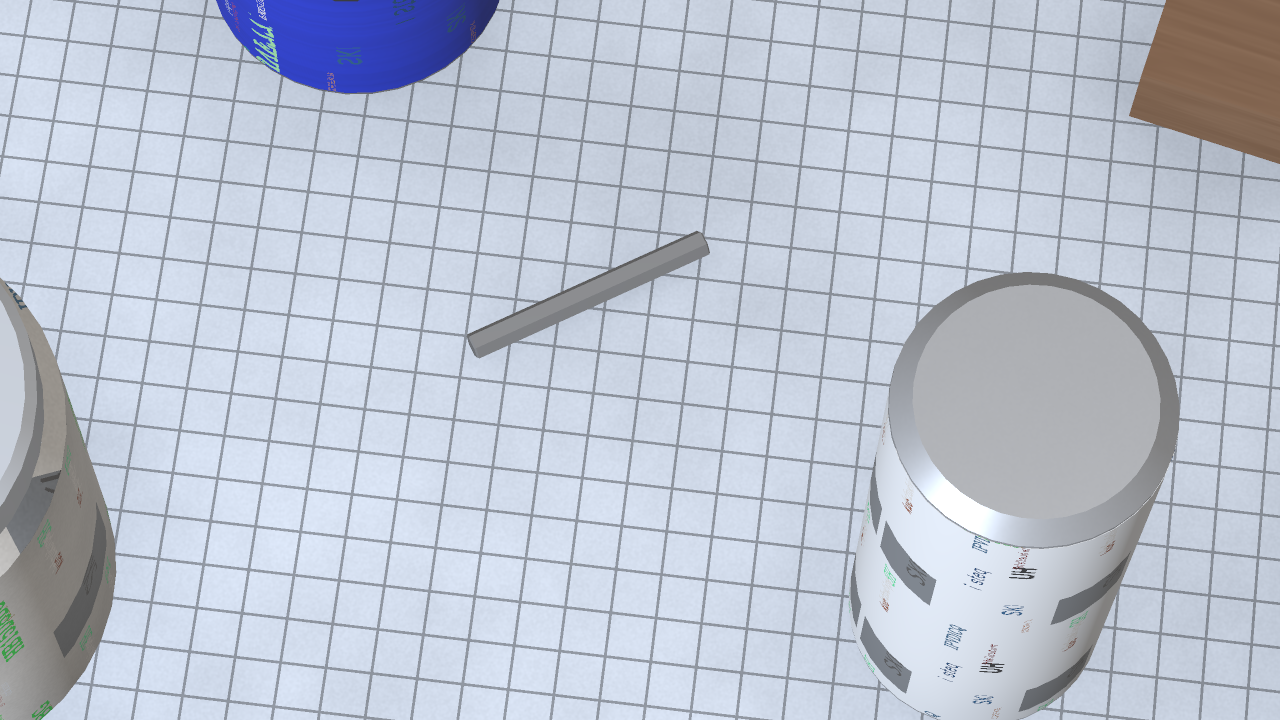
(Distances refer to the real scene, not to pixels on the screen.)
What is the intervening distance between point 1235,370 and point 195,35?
0.239 meters

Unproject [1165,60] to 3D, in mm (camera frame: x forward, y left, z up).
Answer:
(922, -113, 64)

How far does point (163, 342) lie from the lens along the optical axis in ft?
3.024

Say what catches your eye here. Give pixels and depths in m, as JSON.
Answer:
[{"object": "can", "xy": [1008, 494], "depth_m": 0.771}]

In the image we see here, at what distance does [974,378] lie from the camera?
0.779 metres

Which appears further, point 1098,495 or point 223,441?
point 223,441

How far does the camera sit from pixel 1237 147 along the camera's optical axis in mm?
938

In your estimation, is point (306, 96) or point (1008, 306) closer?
point (1008, 306)

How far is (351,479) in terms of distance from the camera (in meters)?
0.912

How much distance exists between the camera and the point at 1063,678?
0.876 m

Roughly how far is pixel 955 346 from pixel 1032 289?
1.8 centimetres

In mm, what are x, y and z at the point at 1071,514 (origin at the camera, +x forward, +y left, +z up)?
(770, -77, -28)

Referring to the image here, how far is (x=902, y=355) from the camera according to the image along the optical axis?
78.4 centimetres

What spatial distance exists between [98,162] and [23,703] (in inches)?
5.13

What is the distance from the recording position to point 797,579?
2.971 ft

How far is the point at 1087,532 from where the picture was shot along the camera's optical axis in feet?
2.534

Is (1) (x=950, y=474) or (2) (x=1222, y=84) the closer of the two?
(1) (x=950, y=474)

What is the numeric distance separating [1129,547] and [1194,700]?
0.103 m
